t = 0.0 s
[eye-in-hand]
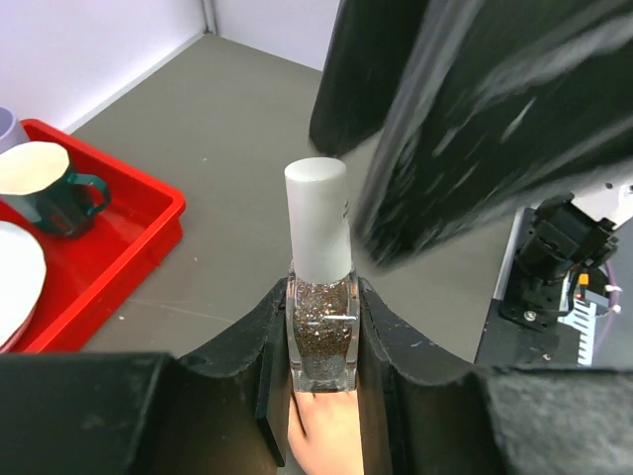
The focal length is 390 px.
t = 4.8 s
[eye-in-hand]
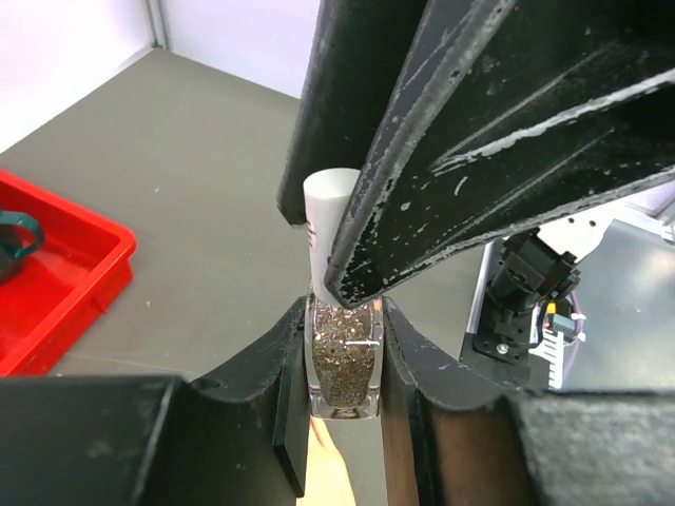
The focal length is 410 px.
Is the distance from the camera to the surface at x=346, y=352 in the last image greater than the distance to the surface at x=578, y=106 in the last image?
yes

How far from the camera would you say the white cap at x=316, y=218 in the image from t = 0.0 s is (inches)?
about 3.7 inches

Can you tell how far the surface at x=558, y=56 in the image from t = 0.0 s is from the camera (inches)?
about 2.3 inches

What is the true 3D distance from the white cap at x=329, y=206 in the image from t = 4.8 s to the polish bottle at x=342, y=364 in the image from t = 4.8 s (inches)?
about 1.6 inches

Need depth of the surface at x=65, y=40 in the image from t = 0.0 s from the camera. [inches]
about 23.5 inches

